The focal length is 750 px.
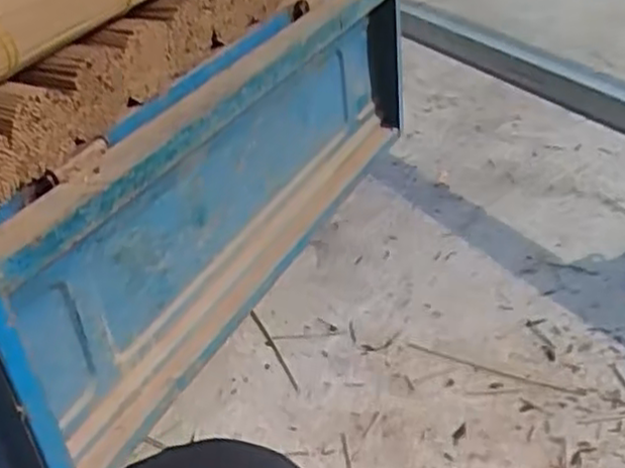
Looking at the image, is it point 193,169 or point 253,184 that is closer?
point 193,169

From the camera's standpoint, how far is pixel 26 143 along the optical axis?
22.85 inches

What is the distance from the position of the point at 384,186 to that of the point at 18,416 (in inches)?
41.69

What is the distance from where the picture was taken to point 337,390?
107.2cm

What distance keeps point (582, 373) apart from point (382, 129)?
460 mm

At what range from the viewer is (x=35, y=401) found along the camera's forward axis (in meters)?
0.564

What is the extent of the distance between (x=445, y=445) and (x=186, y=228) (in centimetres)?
46.6

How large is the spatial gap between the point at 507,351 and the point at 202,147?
0.618m

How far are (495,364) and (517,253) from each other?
0.886 feet

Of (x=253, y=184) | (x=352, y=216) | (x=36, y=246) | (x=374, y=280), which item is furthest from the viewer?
(x=352, y=216)

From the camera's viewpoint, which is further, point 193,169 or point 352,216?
point 352,216

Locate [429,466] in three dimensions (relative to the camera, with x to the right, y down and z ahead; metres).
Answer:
(0.149, 0.297, 0.956)

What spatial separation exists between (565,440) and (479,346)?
0.659 feet

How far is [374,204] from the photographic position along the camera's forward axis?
4.831 feet

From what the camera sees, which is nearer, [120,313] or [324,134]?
[120,313]

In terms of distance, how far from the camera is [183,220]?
2.533 ft

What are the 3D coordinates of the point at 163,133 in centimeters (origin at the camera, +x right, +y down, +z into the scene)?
(-13.3, -8.9, 67.0)

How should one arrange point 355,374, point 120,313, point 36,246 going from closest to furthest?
point 36,246, point 120,313, point 355,374

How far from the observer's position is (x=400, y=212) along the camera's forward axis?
1.433 metres

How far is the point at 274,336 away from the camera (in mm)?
1159

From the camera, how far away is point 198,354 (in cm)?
76.5

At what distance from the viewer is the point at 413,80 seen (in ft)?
6.356

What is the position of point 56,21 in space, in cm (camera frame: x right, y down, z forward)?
(-25.3, -21.0, 74.5)
